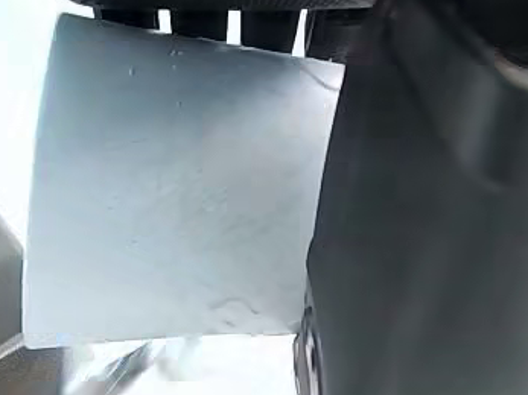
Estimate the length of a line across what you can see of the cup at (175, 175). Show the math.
Physical size ~ 5.8 cm
Edges: (147, 337), (199, 39)
Apparent size = sqrt((199 - 147)**2 + (337 - 39)**2) = 303 px
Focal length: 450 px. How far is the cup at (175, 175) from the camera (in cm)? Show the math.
Depth = focal length * physical size / apparent size = 450 * 5.8 / 303 = 8.6 cm
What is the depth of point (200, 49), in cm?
9.0
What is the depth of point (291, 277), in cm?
8.5
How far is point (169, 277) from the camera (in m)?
0.083
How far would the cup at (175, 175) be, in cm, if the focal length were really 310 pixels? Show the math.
Depth = focal length * physical size / apparent size = 310 * 5.8 / 303 = 5.9 cm
